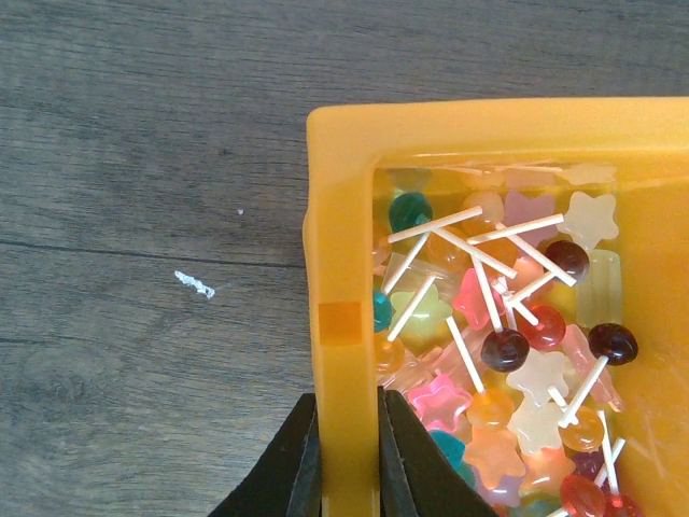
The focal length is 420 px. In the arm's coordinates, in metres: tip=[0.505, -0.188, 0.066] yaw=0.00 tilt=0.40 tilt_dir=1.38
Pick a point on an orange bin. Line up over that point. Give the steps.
Orange bin: pixel (640, 135)
Going straight down, the gripper lands at: (351, 416)
Offset right in the image ≈ 0.046 m
Offset up in the image ≈ 0.057 m
Image right, in the arm's axes = (cos(yaw), sin(yaw)) = (cos(0.00), sin(0.00)) = (1.000, 0.000)
Image up, in the arm's axes = (-sin(yaw), cos(yaw)) = (0.000, 1.000)
Move = offset right · image right + offset up · image up = 0.046 · (1.000, 0.000) + 0.057 · (0.000, 1.000) = (0.046, 0.057) m
Target = tip + move = (0.505, -0.188) + (0.046, 0.057) = (0.551, -0.131) m
Distance to move = √(0.046² + 0.057²) = 0.073 m
Lined up before moving (within 0.02 m)? 0.073 ≥ 0.02, so no
